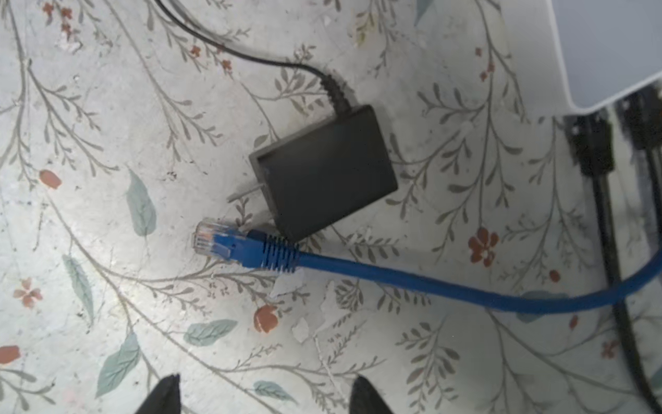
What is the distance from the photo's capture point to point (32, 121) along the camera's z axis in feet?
0.376

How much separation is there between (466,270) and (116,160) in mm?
174

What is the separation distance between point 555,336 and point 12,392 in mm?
272

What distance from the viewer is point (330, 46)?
15.3 cm

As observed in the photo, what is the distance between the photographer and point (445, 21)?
0.170 m

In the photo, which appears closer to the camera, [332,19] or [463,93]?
[332,19]

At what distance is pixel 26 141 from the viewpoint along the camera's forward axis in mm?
115

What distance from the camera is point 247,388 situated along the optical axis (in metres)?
0.164

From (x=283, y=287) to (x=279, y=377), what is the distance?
0.042 m

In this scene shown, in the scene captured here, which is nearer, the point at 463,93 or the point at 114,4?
the point at 114,4

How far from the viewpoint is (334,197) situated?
138 mm

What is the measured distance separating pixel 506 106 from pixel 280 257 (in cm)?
13.2

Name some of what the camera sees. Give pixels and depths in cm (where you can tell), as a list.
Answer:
- black power adapter [325, 173]: 13.5 cm
- plug [215, 242]: 13.8 cm
- blue cable [496, 301]

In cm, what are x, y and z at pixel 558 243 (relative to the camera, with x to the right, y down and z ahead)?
(11.8, 1.8, 21.4)

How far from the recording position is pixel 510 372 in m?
0.217

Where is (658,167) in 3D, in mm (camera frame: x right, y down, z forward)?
(160, -19, 210)

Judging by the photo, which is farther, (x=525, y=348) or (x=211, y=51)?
(x=525, y=348)

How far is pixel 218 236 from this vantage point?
13.8 centimetres
